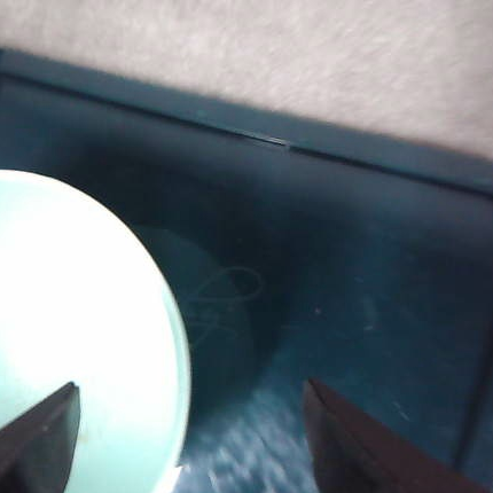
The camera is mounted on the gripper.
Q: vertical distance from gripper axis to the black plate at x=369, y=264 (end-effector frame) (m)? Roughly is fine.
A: 0.01 metres up.
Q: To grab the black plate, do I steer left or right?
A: Right.
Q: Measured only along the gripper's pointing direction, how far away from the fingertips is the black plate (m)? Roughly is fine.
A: 0.06 metres.
